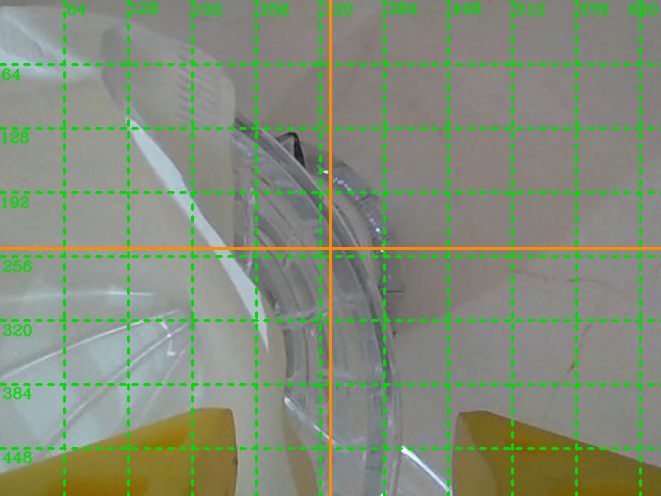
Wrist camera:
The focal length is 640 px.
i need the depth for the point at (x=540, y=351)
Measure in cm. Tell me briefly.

Roughly 25.6 cm from the viewpoint.

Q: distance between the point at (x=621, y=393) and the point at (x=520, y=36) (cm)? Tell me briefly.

Around 14.7 cm.

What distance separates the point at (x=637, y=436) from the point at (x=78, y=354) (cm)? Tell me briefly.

Around 21.6 cm.

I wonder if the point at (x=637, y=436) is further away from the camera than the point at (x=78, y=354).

Yes.

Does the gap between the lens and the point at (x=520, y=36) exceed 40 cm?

No.

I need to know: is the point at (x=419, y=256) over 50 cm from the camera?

No.

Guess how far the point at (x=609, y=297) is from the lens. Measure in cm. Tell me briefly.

25.1 cm from the camera.

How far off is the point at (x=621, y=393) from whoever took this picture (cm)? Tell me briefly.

About 25.3 cm from the camera.

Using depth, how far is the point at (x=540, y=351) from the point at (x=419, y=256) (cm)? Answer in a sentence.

I'd say 6.1 cm.

